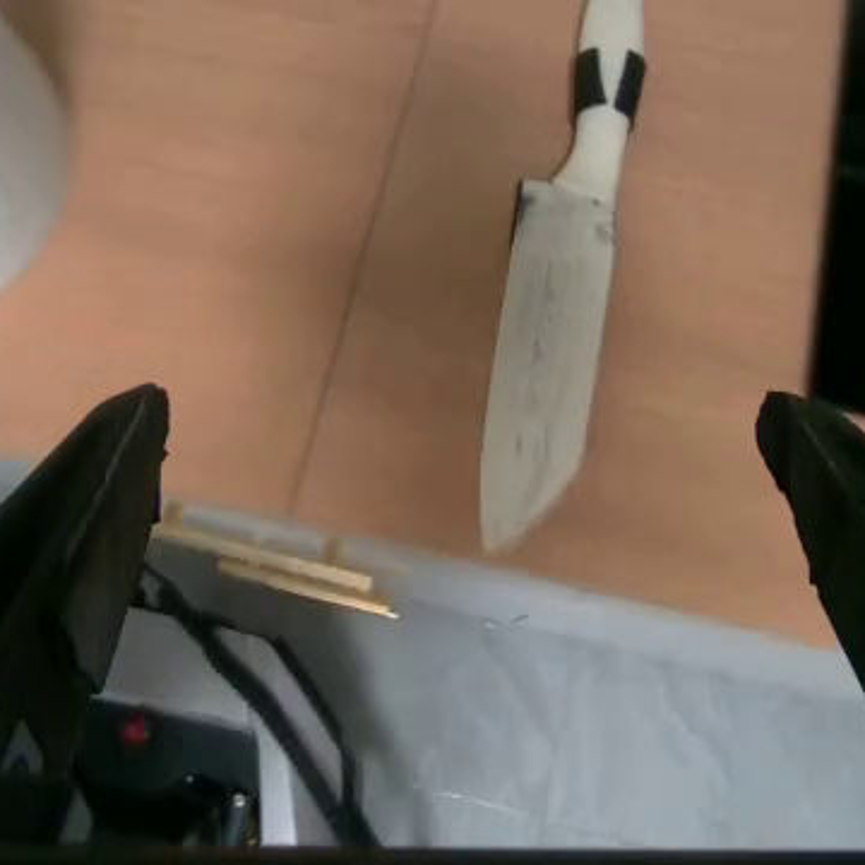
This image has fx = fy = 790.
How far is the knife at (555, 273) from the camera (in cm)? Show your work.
Physical span ≈ 4.1 cm
Endpoints: (509, 266), (609, 282)
Span in the image = √((609 - 509)² + (282 - 266)²) = 101 px
Depth = focal length · physical span / span in the image = 790 · 4.1 / 101 = 32.1 cm
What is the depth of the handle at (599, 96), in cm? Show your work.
Physical span ≈ 2.8 cm
Endpoints: (574, 92), (638, 104)
Span in the image = √((638 - 574)² + (104 - 92)²) = 65 px
Depth = focal length · physical span / span in the image = 790 · 2.8 / 65 = 34.0 cm
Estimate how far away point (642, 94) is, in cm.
36.0
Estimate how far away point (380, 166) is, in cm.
35.0
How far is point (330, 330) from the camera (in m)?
0.327
